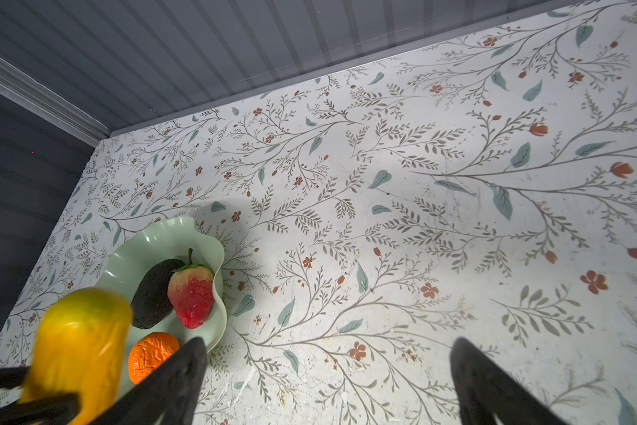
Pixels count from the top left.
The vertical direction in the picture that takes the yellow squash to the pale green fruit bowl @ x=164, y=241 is up.
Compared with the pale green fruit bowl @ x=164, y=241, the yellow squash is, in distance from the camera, closer.
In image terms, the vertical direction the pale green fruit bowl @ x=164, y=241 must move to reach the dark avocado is down.
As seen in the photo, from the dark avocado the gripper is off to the right.
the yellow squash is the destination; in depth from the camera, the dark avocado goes closer
